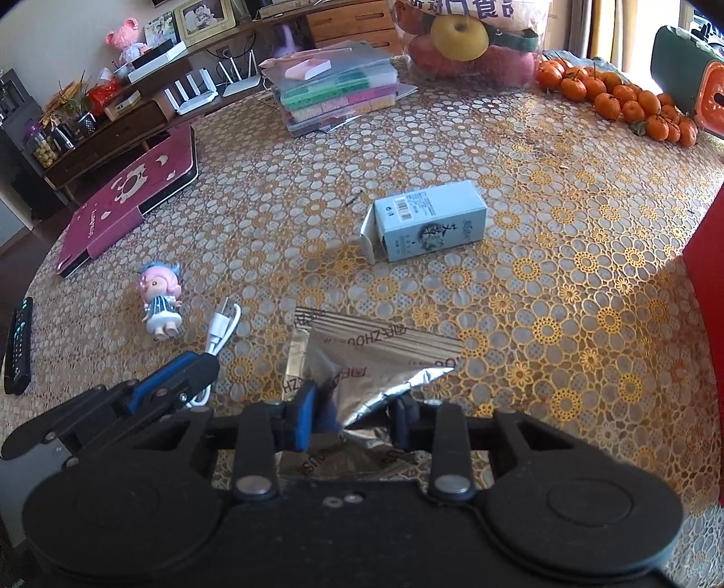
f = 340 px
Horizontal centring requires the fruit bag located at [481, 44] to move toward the left.
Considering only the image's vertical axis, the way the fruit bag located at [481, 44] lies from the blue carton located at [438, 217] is up.
